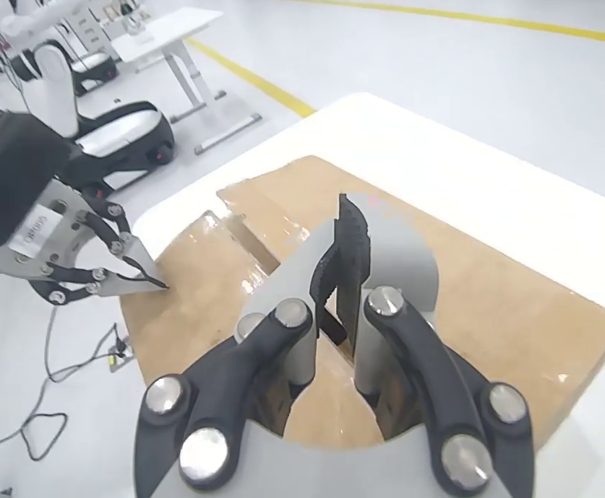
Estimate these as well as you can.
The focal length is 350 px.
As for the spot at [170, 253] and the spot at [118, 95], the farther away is the spot at [118, 95].
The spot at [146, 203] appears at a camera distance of 76.9 inches.
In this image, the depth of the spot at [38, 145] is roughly 7.6 inches.
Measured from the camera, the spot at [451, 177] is 19.7 inches away.
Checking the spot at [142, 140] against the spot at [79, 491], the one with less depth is the spot at [79, 491].
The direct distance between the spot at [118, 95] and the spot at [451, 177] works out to 151.0 inches.
